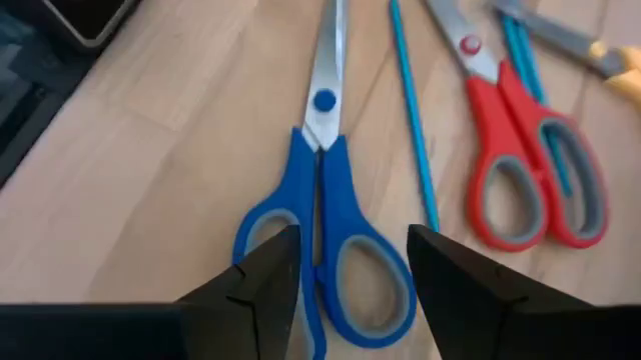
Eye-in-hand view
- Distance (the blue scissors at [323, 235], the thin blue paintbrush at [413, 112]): 7.6 centimeters
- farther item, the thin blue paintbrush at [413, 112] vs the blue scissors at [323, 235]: the thin blue paintbrush
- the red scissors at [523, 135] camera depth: 16.1 centimeters
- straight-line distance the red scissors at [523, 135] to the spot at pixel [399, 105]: 6.5 centimeters
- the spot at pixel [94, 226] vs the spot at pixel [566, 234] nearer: the spot at pixel [94, 226]
